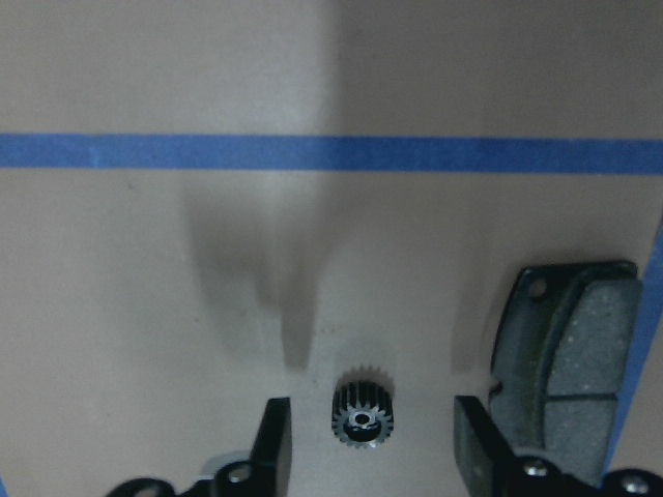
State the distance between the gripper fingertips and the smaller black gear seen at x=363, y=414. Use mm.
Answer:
8 millimeters
